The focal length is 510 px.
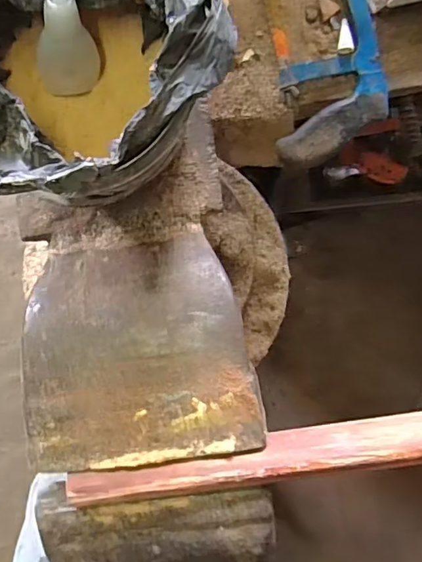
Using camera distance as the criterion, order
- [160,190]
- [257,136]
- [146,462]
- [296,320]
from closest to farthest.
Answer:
[146,462], [160,190], [257,136], [296,320]

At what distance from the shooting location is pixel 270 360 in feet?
4.520

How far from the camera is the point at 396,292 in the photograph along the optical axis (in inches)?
52.00

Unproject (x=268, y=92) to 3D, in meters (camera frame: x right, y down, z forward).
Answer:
(0.056, -0.194, 0.513)

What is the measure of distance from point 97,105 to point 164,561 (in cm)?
28.2

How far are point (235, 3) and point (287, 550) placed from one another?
1.436 metres

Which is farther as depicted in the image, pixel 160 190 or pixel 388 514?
pixel 388 514

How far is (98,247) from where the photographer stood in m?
0.356

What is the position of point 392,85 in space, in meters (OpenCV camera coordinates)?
(0.183, -0.203, 0.531)

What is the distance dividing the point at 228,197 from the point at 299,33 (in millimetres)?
184

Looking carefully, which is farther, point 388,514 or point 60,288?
point 388,514

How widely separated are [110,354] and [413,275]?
113.0cm

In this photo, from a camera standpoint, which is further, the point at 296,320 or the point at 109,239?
the point at 296,320

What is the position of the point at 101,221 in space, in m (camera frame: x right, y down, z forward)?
(-0.079, -0.044, 0.357)

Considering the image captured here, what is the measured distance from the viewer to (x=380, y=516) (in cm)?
141.6

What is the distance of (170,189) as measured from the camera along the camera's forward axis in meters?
0.357

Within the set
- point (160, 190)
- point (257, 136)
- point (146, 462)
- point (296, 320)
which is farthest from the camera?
point (296, 320)

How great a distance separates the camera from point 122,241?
35.6 centimetres

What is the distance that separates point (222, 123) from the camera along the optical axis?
1.695 ft

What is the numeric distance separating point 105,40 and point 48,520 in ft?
0.950

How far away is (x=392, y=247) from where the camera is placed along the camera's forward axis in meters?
1.307

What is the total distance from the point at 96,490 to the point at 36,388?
0.069m

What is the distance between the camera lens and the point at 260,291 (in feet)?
1.723
